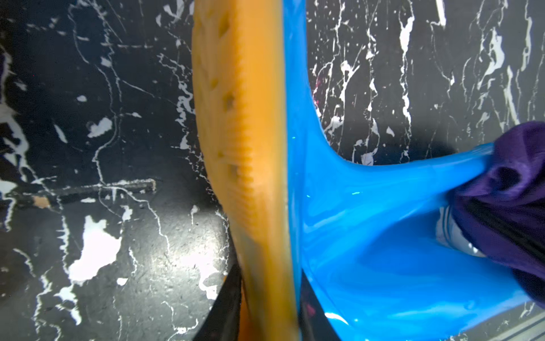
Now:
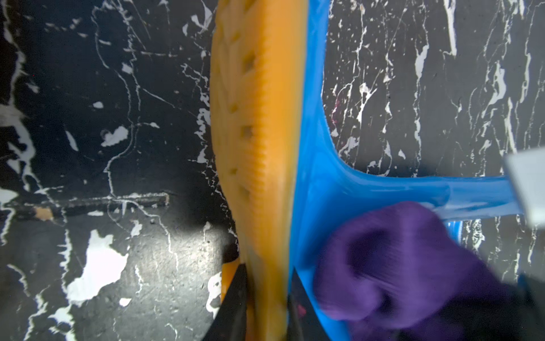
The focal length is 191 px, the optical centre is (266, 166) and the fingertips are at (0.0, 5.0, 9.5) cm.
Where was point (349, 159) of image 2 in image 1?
[334, 139]
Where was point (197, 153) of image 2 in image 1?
[180, 140]
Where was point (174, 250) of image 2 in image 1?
[164, 233]
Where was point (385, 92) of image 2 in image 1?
[369, 69]
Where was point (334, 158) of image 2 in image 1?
[325, 149]
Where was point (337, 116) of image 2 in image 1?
[319, 96]
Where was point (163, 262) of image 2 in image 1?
[155, 244]
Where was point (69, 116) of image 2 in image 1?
[56, 111]
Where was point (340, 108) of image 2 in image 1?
[321, 88]
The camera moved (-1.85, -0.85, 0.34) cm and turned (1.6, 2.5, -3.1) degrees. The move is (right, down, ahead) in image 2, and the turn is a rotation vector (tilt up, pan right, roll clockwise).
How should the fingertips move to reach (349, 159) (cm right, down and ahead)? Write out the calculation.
Same point in image 1: (334, 139)
Lens distortion: small
Without the rotation = (334, 139) rotated by (-1.6, -2.5, 3.1) degrees = (326, 148)
Disparity in x = 326 − 349 = -23 px
Pixels from centre = 326 − 266 = 60 px
Depth = (focal length × move right − pixels from centre × move ahead) ÷ disparity = (191 × (-1.85) − 60 × 0.34) ÷ (-23) = (-353.35 − 20.4) ÷ (-23) = -373.75 ÷ (-23) = 16.2 cm
Right of the camera = (x − centre x) × depth ÷ focal length = (349 − 266) × 16.2 ÷ 191 = 7.0 cm
Down from the camera = (y − centre y) × depth ÷ focal length = (159 − 166) × 16.2 ÷ 191 = -0.6 cm
Offset = (right, down, depth) − fingertips = (7.0, -0.6, 16.2) − (0.0, 5.0, 9.5) = (7.0, -5.6, 6.7) cm
Between the fingers? no
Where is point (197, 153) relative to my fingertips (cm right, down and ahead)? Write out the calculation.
Same point in image 1: (180, 140)
Lens distortion: small
Without the rotation = (180, 140) rotated by (-1.6, -2.5, 3.1) degrees = (172, 140)
Disparity in x = 172 − 197 = -25 px
Pixels from centre = 172 − 266 = -94 px
Depth = (focal length × move right − pixels from centre × move ahead) ÷ disparity = (191 × (-1.85) − (-94) × 0.34) ÷ (-25) = (-353.35 − (-31.96)) ÷ (-25) = -321.39 ÷ (-25) = 12.9 cm
Right of the camera = (x − centre x) × depth ÷ focal length = (197 − 266) × 12.9 ÷ 191 = -4.7 cm
Down from the camera = (y − centre y) × depth ÷ focal length = (153 − 166) × 12.9 ÷ 191 = -0.9 cm
Offset = (right, down, depth) − fingertips = (-4.7, -0.9, 12.9) − (0.0, 5.0, 9.5) = (-4.7, -5.9, 3.4) cm
Between the fingers? no
